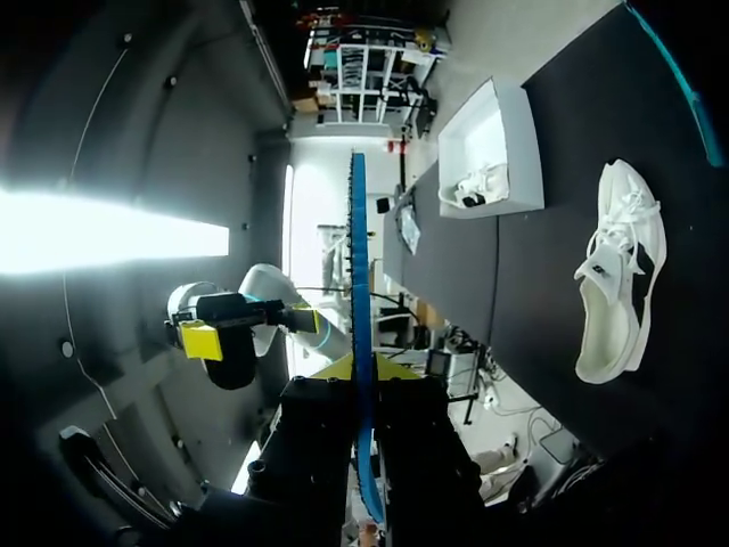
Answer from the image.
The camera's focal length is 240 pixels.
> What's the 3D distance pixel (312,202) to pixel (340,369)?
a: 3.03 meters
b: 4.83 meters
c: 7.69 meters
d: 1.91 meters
b
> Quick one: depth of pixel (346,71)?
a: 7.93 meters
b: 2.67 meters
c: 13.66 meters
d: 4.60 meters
b
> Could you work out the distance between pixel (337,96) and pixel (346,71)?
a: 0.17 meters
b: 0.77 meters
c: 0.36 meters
b
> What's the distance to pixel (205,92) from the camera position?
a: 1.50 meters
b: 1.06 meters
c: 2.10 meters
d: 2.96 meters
c
